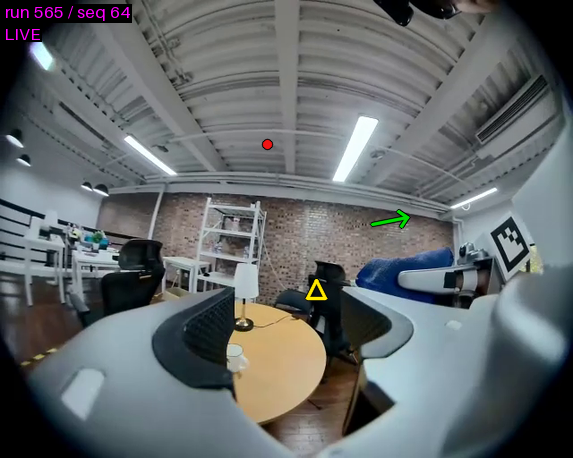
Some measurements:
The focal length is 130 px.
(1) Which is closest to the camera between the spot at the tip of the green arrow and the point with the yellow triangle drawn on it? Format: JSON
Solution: {"value": "point with the yellow triangle drawn on it"}
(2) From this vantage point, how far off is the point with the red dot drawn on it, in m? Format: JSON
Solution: {"value_m": 2.13}
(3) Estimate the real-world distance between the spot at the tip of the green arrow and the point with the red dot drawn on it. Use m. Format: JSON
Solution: {"value_m": 3.60}
